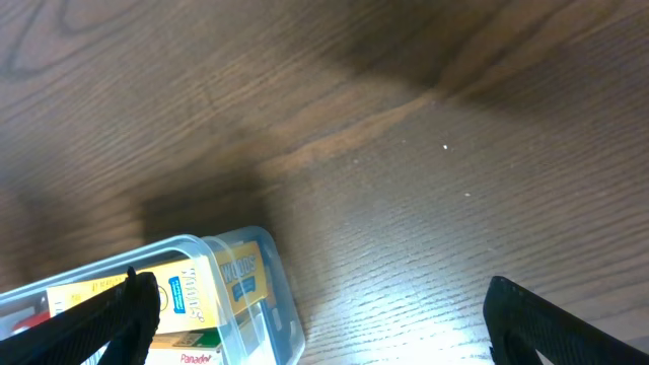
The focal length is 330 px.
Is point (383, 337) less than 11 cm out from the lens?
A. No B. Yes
A
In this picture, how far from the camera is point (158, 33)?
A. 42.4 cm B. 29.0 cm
B
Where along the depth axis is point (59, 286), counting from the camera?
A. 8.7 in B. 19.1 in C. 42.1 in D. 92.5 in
A
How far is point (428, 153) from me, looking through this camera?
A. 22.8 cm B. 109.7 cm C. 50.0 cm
A
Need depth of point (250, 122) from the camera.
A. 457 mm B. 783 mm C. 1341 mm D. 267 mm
D
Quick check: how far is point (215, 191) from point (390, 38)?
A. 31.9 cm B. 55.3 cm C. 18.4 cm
C
